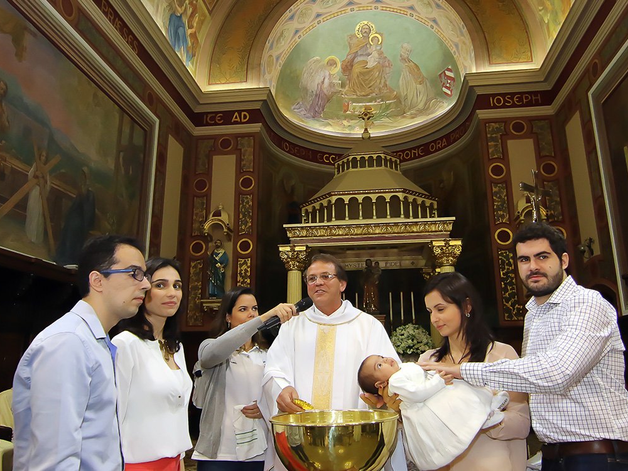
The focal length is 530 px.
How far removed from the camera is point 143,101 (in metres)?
9.81

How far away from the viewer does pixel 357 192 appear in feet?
36.7

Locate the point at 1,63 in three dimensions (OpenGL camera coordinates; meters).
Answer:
(-3.83, 2.11, -6.53)

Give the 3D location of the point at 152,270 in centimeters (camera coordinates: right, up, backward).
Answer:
(-82, -18, -270)

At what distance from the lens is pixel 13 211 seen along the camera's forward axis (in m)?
6.54

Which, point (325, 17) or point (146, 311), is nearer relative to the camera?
point (146, 311)

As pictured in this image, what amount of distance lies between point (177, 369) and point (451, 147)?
455 inches

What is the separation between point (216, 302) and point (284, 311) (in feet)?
26.4

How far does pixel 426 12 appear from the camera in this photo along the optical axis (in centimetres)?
1327

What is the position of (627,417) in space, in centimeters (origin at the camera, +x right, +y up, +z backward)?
(130, -76, -217)

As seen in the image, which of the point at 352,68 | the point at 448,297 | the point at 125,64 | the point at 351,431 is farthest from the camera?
the point at 352,68

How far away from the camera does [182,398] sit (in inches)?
100

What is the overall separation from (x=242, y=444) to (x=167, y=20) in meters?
9.71

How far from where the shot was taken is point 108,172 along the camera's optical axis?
28.6 ft

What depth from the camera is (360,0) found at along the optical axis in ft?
44.1

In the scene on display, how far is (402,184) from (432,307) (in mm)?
9331

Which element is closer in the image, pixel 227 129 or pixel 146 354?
pixel 146 354

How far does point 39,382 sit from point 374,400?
4.39 ft

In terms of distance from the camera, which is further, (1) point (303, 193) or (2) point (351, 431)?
(1) point (303, 193)

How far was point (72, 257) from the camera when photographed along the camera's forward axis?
299 inches

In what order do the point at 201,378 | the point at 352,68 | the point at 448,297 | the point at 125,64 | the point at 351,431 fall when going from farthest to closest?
the point at 352,68, the point at 125,64, the point at 201,378, the point at 448,297, the point at 351,431

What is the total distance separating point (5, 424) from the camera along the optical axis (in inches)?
228

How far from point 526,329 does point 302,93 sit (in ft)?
41.6
